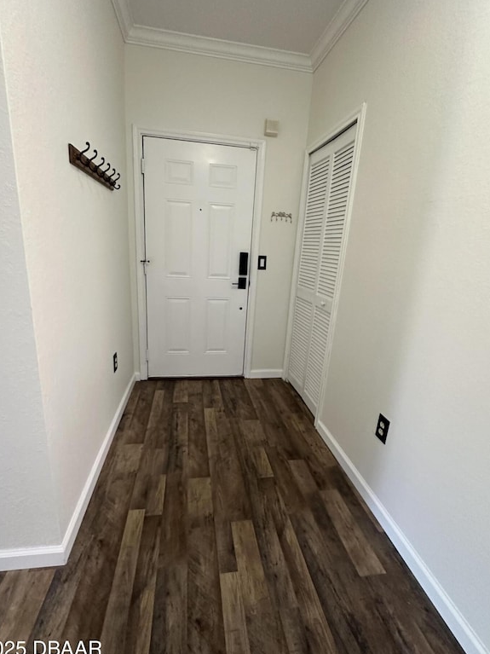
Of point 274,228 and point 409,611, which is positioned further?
point 274,228

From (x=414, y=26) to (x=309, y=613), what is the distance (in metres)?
2.39

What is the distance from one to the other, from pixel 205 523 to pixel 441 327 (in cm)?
131

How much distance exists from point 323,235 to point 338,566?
1.85 metres

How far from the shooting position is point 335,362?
1918mm

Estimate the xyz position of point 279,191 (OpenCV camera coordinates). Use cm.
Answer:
(29, -113, 242)

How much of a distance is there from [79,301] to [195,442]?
113 centimetres

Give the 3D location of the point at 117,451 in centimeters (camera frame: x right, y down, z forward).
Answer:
(-78, 75, 178)

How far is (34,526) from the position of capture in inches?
43.8

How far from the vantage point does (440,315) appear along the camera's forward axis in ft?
3.75

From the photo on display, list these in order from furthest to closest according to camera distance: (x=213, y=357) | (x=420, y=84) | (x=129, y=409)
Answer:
(x=213, y=357) > (x=129, y=409) > (x=420, y=84)

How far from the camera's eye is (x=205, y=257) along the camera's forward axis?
8.05 ft

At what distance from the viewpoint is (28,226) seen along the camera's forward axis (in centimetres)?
85

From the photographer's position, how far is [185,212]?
2.33 meters

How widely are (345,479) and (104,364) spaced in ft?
5.05

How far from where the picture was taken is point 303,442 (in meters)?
2.00

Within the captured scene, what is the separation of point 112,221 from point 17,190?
1132mm

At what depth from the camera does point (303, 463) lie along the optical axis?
1.81 metres

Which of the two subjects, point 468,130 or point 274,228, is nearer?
point 468,130

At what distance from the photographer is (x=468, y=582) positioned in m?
1.03

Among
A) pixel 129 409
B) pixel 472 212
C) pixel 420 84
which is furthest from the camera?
pixel 129 409

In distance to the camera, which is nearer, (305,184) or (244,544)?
(244,544)

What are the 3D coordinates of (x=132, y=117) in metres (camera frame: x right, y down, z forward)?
(-0.83, -1.55, 2.10)
